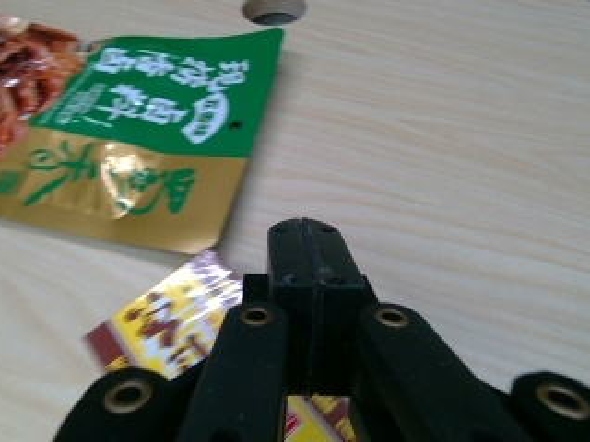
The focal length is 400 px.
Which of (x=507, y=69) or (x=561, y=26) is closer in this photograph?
(x=507, y=69)

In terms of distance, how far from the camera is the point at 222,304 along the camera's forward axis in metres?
0.150

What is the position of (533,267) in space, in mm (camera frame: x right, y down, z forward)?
(105, 21, 187)

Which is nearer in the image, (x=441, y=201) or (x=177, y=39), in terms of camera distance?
(x=441, y=201)

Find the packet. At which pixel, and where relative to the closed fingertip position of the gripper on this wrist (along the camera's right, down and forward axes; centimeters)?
[170,323], offset (-4.5, 3.2, 3.3)

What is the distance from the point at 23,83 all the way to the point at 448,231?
10.46 inches

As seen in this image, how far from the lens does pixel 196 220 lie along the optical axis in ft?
0.610

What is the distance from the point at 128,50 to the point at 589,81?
0.944ft

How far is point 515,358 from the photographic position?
0.165m

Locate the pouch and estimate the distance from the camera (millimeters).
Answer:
[82, 129], 218 millimeters

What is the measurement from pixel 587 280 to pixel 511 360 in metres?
0.053

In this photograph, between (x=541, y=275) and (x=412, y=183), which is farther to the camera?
(x=412, y=183)

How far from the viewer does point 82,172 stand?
0.205 meters

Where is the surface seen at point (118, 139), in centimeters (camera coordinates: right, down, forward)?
(-9.9, -4.6, 21.6)

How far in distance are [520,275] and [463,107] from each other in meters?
0.108

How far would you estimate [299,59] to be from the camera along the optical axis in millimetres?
269

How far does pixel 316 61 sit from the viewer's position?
26.7 centimetres

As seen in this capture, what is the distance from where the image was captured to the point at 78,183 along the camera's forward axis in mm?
202

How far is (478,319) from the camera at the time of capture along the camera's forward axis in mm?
173
